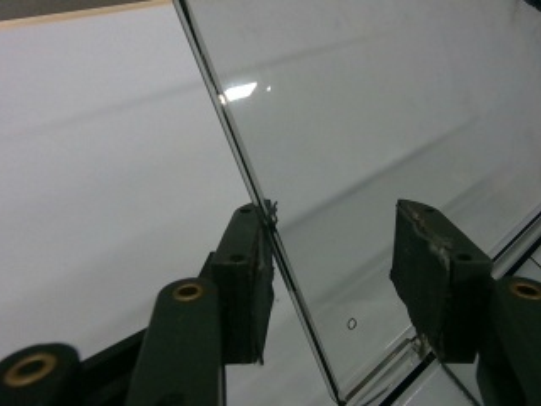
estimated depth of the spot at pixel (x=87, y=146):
0.195 m
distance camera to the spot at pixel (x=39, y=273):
0.155 m
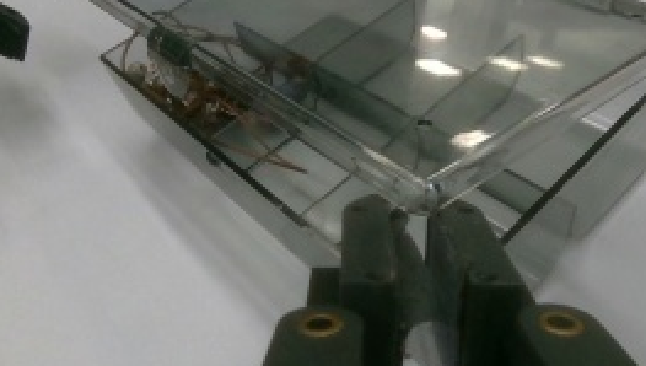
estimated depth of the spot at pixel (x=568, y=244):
0.165 m
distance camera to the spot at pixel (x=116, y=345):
0.186 m
